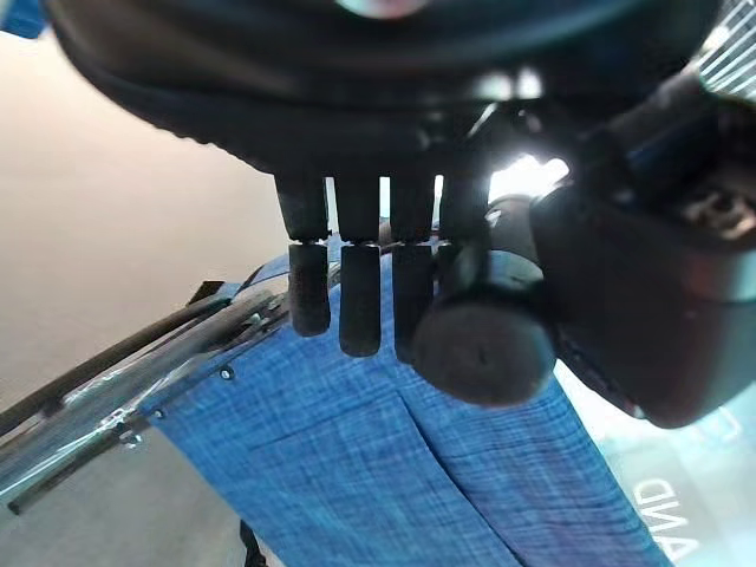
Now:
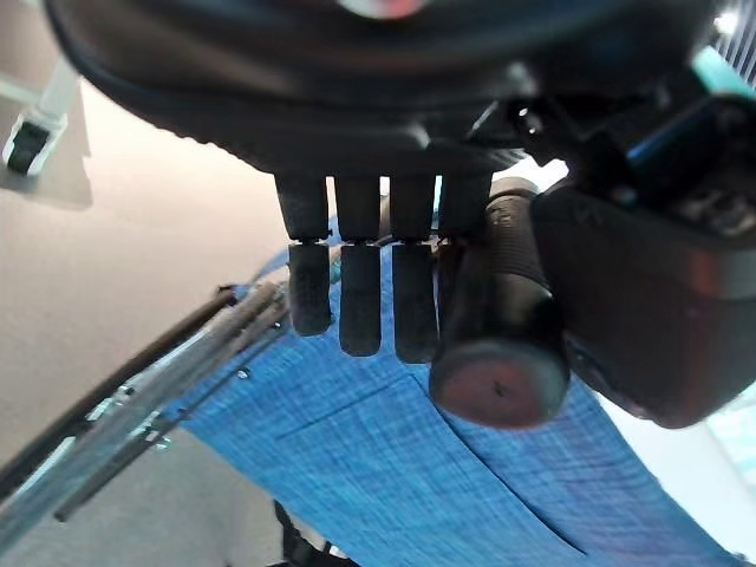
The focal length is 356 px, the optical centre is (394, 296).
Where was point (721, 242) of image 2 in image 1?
on the gripper
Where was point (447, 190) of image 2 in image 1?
on the gripper
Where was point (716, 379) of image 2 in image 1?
on the gripper
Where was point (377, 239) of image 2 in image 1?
on the gripper
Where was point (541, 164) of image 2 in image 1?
on the gripper
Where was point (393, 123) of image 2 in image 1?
on the gripper
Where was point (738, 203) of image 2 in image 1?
on the gripper
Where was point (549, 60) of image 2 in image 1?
on the gripper
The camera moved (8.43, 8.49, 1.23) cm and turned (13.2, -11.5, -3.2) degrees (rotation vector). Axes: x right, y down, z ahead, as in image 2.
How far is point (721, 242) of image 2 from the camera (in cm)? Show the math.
Same point in image 1: it moves with the camera, so can't triangulate
Depth ~ 4.3 cm
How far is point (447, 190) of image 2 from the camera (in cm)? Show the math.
Same point in image 1: it moves with the camera, so can't triangulate
Depth ~ 9.4 cm
